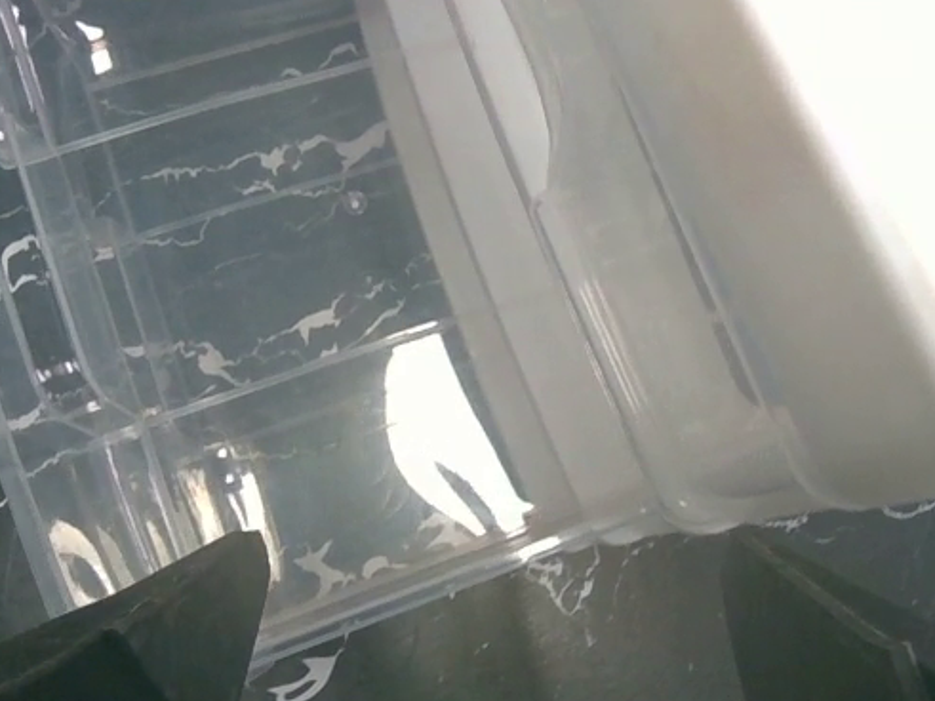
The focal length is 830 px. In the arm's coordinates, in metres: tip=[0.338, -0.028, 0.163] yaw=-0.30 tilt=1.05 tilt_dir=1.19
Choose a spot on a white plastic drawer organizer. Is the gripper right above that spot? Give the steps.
White plastic drawer organizer: pixel (457, 275)
Spot straight below the gripper: (432, 569)
Error right in the image ≈ 0.009 m
Error up in the image ≈ 0.110 m
Image right, in the arm's axes = (cos(yaw), sin(yaw)) = (cos(-0.30), sin(-0.30)) = (0.955, -0.296)
Image up, in the arm's axes = (-sin(yaw), cos(yaw)) = (0.296, 0.955)
Move = error right × image right + error up × image up = 0.009 × (0.955, -0.296) + 0.110 × (0.296, 0.955) = (0.041, 0.102) m
Target = tip + move = (0.338, -0.028) + (0.041, 0.102) = (0.379, 0.074) m
Length of the move = √(0.041² + 0.102²) = 0.110 m
Lined up (within 0.02 m)? 0.110 ≥ 0.02, so no
